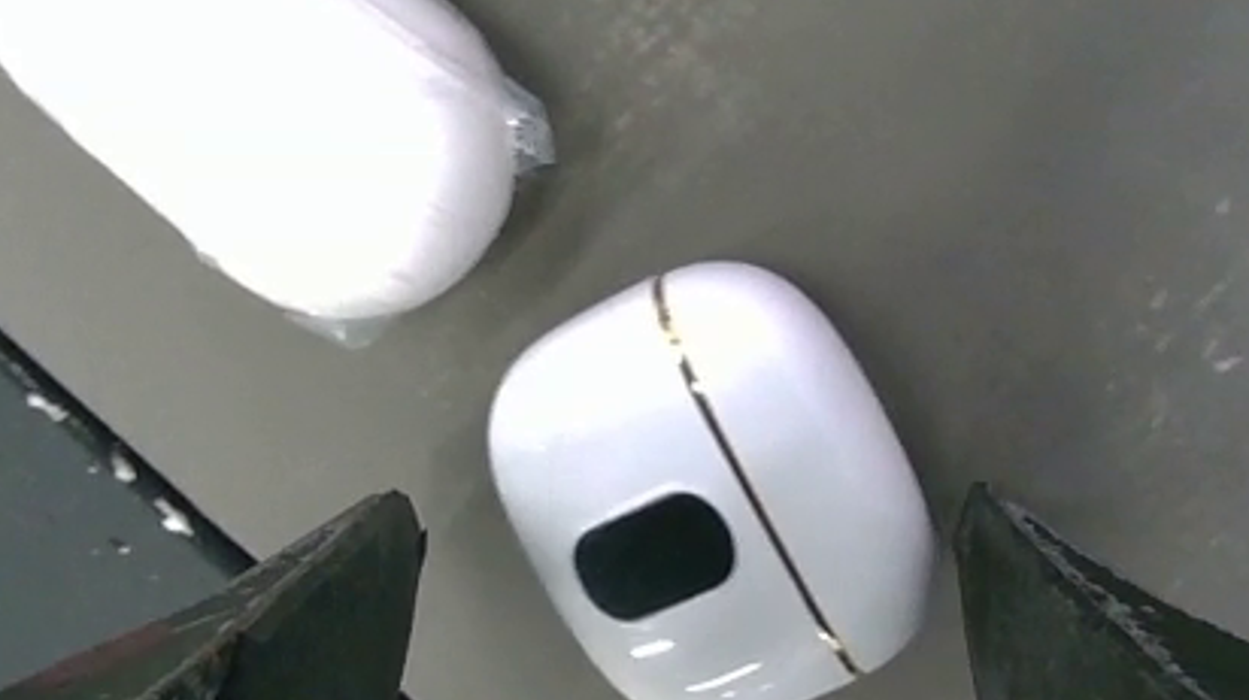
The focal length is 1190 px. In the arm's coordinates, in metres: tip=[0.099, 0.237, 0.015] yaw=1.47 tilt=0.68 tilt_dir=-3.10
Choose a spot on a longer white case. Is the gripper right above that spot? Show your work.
Longer white case: at (237, 46)
Going straight down, the gripper lands at: (688, 519)
Error right in the picture ~ -0.047 m
Error up in the picture ~ 0.057 m
Picture right, in the arm's axes = (cos(yaw), sin(yaw)) = (cos(1.47), sin(1.47)) = (0.101, 0.995)
Picture up, in the arm's axes = (-sin(yaw), cos(yaw)) = (-0.995, 0.101)
Move = error right * picture right + error up * picture up = -0.047 * (0.101, 0.995) + 0.057 * (-0.995, 0.101) = (-0.061, -0.041) m
Target = tip + move = (0.099, 0.237) + (-0.061, -0.041) = (0.038, 0.196) m
Distance to move = sqrt((-0.061)**2 + (-0.041)**2) = 0.073 m
Lined up (within 0.02 m)? 0.073 >= 0.02, so no
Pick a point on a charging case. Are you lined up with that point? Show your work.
Charging case: at (713, 540)
Going straight down, the gripper lands at: (688, 519)
Error right in the picture ~ 0.005 m
Error up in the picture ~ 0.003 m
Picture right, in the arm's axes = (cos(yaw), sin(yaw)) = (cos(1.47), sin(1.47)) = (0.101, 0.995)
Picture up, in the arm's axes = (-sin(yaw), cos(yaw)) = (-0.995, 0.101)
Move = error right * picture right + error up * picture up = 0.005 * (0.101, 0.995) + 0.003 * (-0.995, 0.101) = (-0.002, 0.005) m
Target = tip + move = (0.099, 0.237) + (-0.002, 0.005) = (0.097, 0.242) m
Distance to move = sqrt((-0.002)**2 + 0.005**2) = 0.005 m
Lined up (within 0.02 m)? 0.005 < 0.02, so yes
